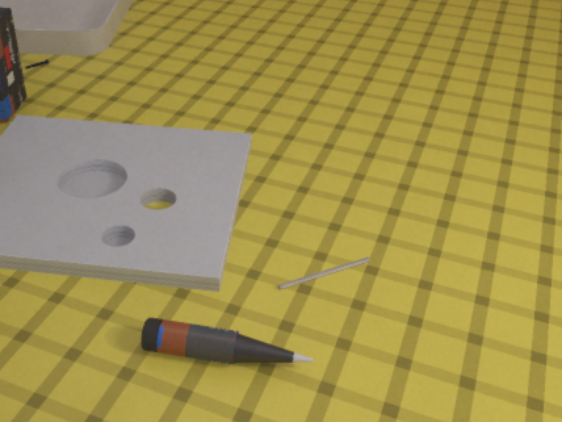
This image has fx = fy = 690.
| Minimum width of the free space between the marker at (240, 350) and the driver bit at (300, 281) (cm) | 5.2 |
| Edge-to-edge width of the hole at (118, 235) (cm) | 2.2 |
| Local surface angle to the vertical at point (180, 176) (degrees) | 90 |
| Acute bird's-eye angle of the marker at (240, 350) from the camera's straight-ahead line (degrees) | 85 |
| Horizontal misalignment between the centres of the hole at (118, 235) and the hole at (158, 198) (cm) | 4.7 |
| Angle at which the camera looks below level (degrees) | 37 |
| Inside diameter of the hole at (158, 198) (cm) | 2.6 |
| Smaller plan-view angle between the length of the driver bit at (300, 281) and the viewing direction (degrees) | 60 |
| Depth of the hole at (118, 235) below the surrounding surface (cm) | 1.0 |
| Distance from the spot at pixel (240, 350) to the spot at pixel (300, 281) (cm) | 7.7 |
